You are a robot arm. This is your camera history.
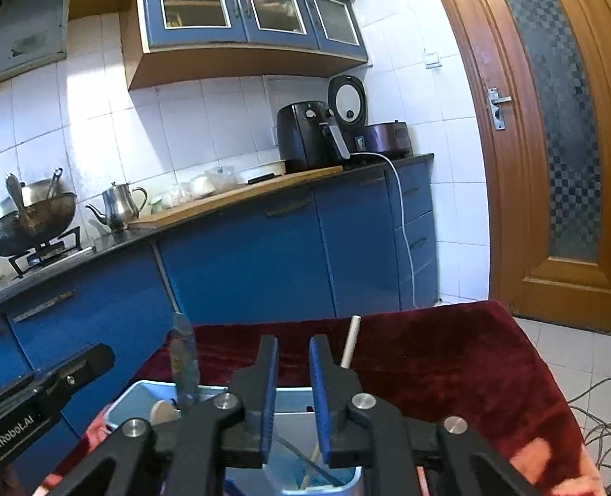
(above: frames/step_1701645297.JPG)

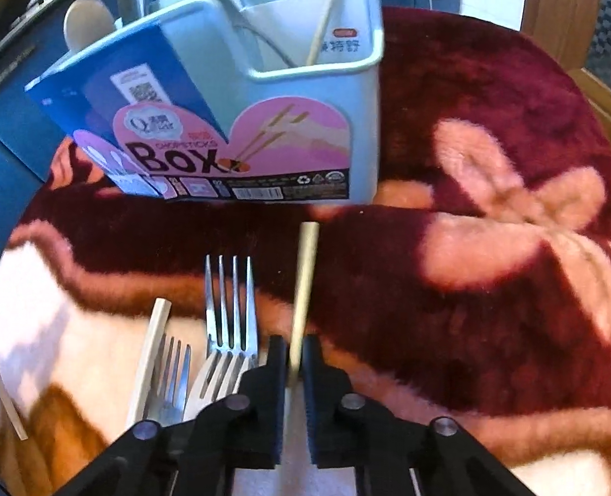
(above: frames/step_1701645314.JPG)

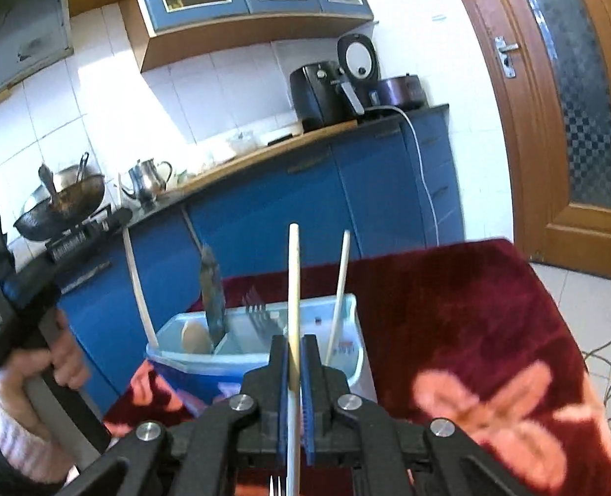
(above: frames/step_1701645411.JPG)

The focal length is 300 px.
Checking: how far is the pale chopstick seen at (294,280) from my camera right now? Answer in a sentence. That's 140 millimetres.
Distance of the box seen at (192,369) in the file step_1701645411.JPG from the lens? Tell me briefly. Around 196 millimetres.
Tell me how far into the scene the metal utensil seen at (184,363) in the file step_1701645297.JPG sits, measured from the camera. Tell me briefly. 189 millimetres from the camera.
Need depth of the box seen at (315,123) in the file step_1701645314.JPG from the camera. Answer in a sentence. The box seen at (315,123) in the file step_1701645314.JPG sits about 112 millimetres away.
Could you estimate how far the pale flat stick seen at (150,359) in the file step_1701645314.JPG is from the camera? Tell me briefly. Roughly 127 millimetres.
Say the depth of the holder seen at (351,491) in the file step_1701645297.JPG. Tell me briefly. Roughly 139 millimetres.
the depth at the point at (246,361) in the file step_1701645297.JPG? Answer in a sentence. The point at (246,361) in the file step_1701645297.JPG sits about 403 millimetres away.
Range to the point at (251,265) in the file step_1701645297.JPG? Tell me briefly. Estimated at 750 millimetres.
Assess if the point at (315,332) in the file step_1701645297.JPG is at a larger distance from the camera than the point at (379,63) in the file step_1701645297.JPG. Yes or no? No.
